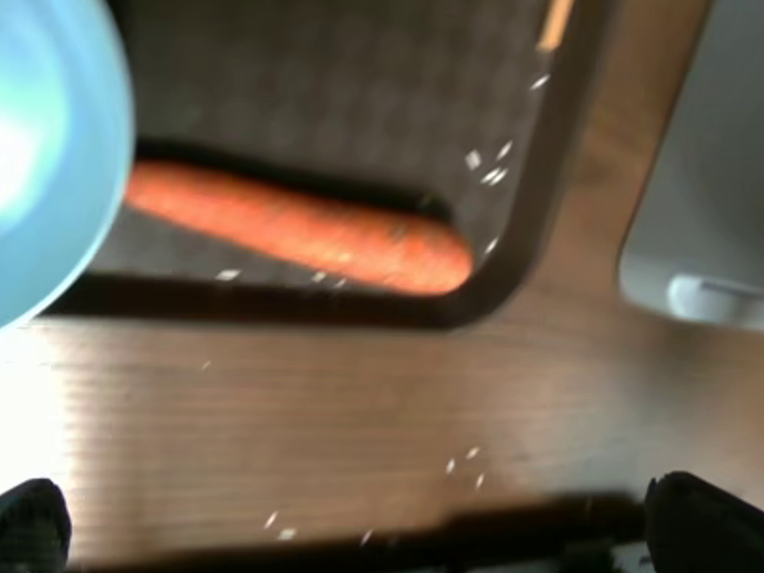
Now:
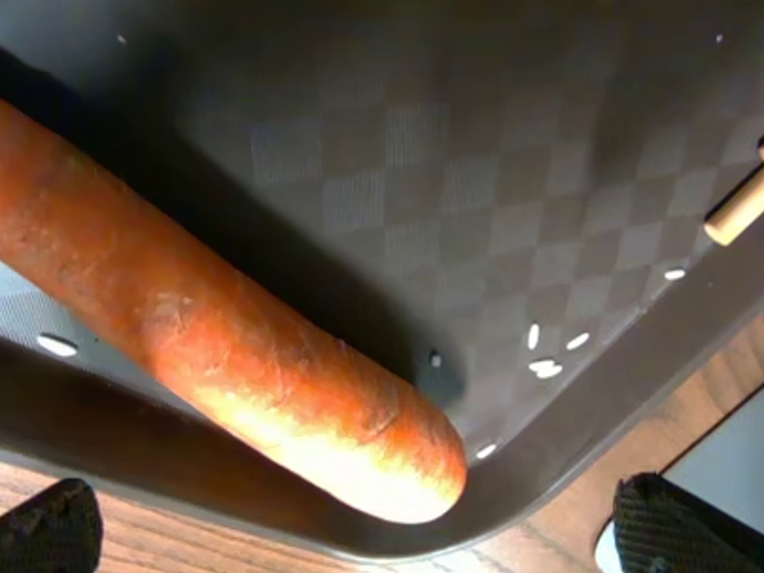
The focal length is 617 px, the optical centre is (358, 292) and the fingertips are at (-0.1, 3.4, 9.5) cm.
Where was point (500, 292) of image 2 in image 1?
[438, 144]
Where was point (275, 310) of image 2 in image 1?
[318, 201]
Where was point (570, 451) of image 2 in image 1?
[537, 218]
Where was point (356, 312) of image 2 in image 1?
[366, 189]
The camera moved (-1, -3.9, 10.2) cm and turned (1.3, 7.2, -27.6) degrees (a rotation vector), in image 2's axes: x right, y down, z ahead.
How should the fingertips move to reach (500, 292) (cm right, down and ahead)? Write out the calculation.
Match in image 1: (438, 144)
Lens distortion: small
Corrected for the turn = (438, 144) rotated by (-1.3, -7.2, 27.6) degrees = (418, 195)
Parallax in y = 195 - 292 = -97 px
Pixels from centre = 195 - 292 = -97 px
Depth = (focal length * move down - pixels from centre * move ahead) / parallax = (617 * (-3.9) - (-97) * 10.2) / (-97) = (-2406.3 - (-989.4)) / (-97) = -1416.9 / (-97) = 14.6 cm
Right of the camera = (x - centre x) * depth / focal length = (500 - 358) * 14.6 / 617 = 3.4 cm
Down from the camera = (y - centre y) * depth / focal length = (292 - 292) * 14.6 / 617 = 0.0 cm
Offset = (right, down, depth) - fingertips = (3.4, 0.0, 14.6) - (-0.1, 3.4, 9.5) = (3.5, -3.4, 5.1) cm
Would closing now pinch that exact spot? no
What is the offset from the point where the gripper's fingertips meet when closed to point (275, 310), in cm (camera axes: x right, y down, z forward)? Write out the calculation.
Match in image 1: (318, 201)
Lens distortion: small
Corrected for the turn = (318, 201) rotated by (-1.3, -7.2, 27.6) degrees = (287, 187)
Parallax in y = 187 - 310 = -123 px
Pixels from centre = 187 - 292 = -105 px
Depth = (focal length * move down - pixels from centre * move ahead) / parallax = (617 * (-3.9) - (-105) * 10.2) / (-123) = (-2406.3 - (-1071)) / (-123) = -1335.3 / (-123) = 10.9 cm
Right of the camera = (x - centre x) * depth / focal length = (275 - 358) * 10.9 / 617 = -1.5 cm
Down from the camera = (y - centre y) * depth / focal length = (310 - 292) * 10.9 / 617 = 0.3 cm
Offset = (right, down, depth) - fingertips = (-1.5, 0.3, 10.9) - (-0.1, 3.4, 9.5) = (-1.4, -3.1, 1.4) cm
Would closing now pinch that exact spot? no
